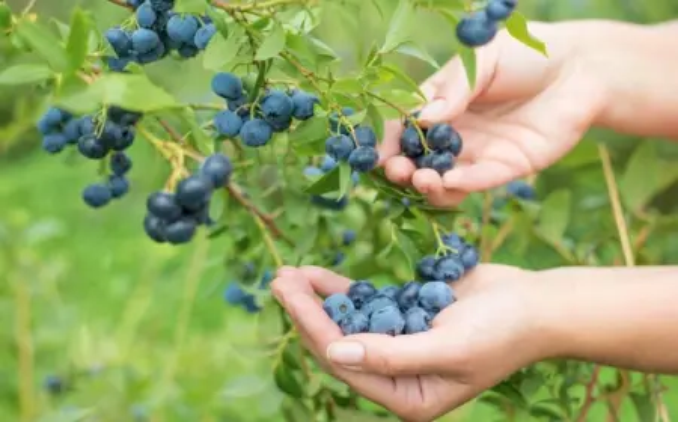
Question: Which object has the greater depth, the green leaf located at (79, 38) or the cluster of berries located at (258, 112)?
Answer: the cluster of berries

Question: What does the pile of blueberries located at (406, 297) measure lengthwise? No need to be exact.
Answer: 8 centimetres

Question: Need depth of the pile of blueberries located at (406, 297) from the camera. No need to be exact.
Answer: 98 centimetres

